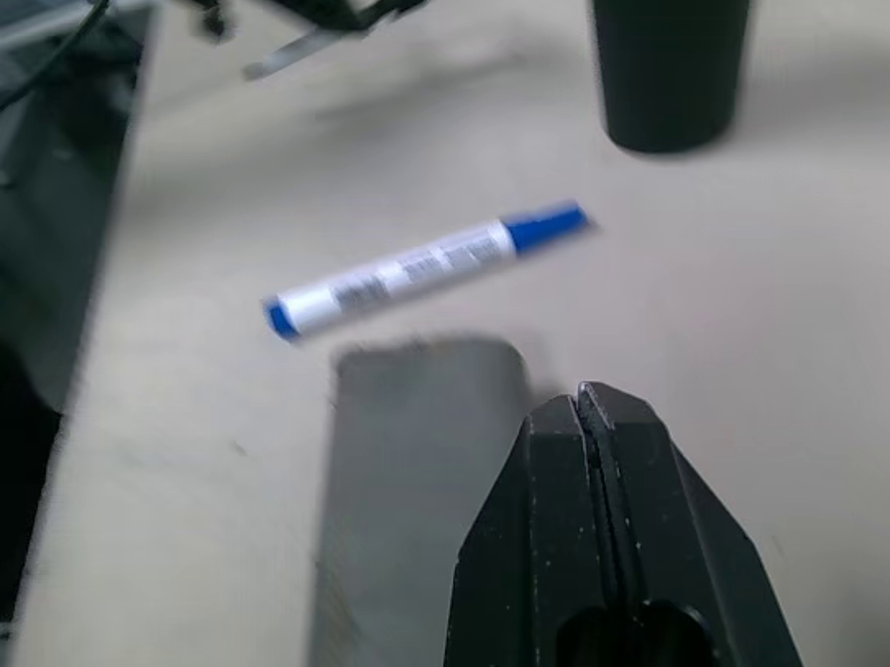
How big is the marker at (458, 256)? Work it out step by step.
True size ≈ 12.4 cm
Edge pixels: (271, 321), (583, 213)
Size in the image = √((583 - 271)² + (321 - 213)²) = 330 px
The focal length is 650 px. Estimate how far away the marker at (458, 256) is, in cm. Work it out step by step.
Depth = focal length · true size / size in the image = 650 · 12.4 / 330 = 24.4 cm
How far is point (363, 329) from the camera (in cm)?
23.9
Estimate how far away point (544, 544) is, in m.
0.06
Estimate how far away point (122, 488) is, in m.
0.21
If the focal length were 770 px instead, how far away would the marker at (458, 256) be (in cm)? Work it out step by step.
Depth = focal length · true size / size in the image = 770 · 12.4 / 330 = 28.9 cm
